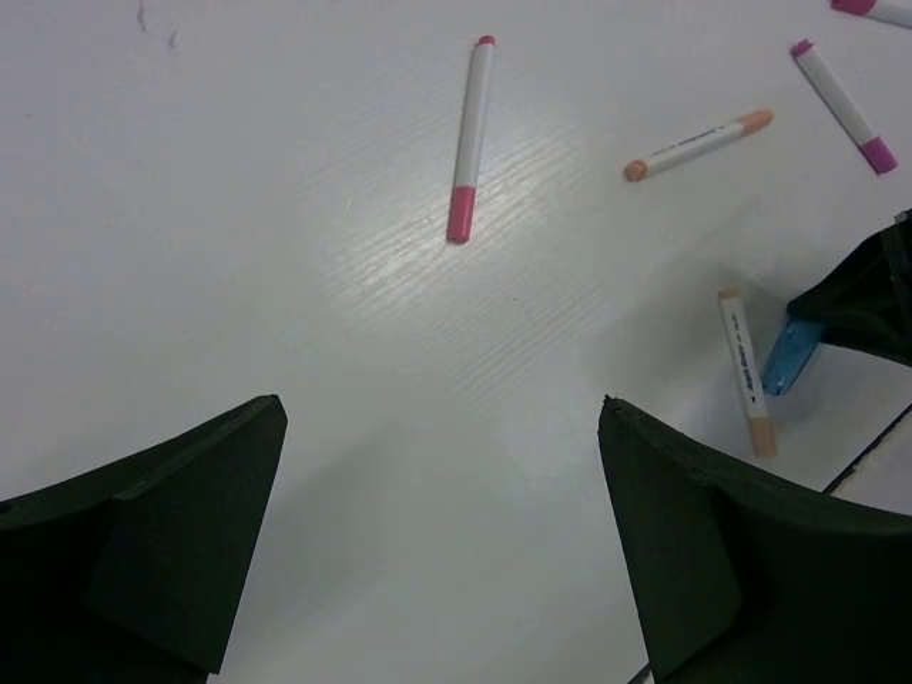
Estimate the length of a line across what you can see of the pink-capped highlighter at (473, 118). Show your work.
Real span ≈ 12.6 cm
Edge pixels: (457, 243), (485, 35)
Span in the image = √((485 - 457)² + (243 - 35)²) = 210 px
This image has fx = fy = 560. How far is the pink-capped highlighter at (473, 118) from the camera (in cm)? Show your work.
Depth = focal length · real span / span in the image = 560 · 12.6 / 210 = 33.6 cm
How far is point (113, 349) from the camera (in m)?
0.274
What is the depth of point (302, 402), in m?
0.301
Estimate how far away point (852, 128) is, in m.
0.418
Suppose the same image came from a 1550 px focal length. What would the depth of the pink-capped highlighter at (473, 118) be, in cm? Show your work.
Depth = focal length · real span / span in the image = 1550 · 12.6 / 210 = 93.0 cm
